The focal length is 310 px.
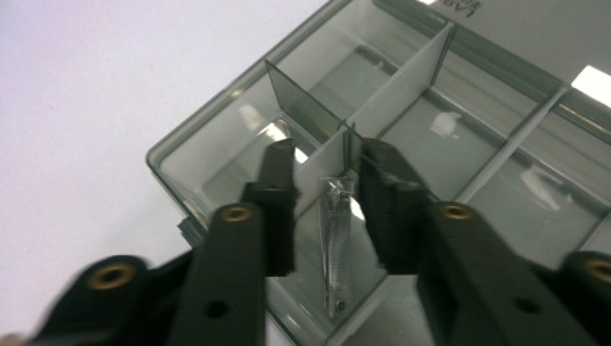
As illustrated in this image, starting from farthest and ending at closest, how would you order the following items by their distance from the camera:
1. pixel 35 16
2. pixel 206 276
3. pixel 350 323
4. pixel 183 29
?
pixel 35 16, pixel 183 29, pixel 350 323, pixel 206 276

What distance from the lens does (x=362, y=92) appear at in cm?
16.8

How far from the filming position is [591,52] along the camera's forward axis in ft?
0.519

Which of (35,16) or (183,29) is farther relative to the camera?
(35,16)

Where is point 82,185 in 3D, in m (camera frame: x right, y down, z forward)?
(-0.121, 0.007, 0.170)

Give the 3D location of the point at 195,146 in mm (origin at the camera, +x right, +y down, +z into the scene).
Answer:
(-48, -12, 137)

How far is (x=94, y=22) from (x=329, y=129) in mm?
198

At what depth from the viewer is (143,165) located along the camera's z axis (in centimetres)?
16.9

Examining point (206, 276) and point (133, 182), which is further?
point (133, 182)

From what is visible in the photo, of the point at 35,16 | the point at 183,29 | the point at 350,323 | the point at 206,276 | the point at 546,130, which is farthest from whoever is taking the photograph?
the point at 35,16

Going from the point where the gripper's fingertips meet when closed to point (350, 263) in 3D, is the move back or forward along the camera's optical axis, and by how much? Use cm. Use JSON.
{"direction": "forward", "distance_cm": 1.9}

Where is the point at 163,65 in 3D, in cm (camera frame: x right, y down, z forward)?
(-8.8, -6.7, 19.4)

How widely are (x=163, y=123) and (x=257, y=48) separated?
0.071 m

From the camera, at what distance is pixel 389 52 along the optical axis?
0.567 feet

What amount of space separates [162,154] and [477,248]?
0.370 ft

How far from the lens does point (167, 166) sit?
0.130 meters

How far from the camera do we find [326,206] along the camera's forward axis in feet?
0.459

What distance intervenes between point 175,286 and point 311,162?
58mm

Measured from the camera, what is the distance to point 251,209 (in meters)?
0.075

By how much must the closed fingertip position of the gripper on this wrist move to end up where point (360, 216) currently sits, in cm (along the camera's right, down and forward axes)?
(1.6, 1.3, 2.5)

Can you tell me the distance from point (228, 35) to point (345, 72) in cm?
8.0

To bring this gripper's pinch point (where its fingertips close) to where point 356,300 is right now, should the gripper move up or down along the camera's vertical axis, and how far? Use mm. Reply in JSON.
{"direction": "down", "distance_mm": 47}

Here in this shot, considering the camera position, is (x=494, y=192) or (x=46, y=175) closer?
(x=494, y=192)

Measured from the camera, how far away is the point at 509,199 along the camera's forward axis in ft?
0.458

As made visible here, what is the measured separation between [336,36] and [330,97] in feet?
0.100

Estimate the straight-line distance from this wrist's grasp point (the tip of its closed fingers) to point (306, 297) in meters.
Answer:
0.052

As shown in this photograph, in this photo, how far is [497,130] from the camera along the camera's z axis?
0.151 meters
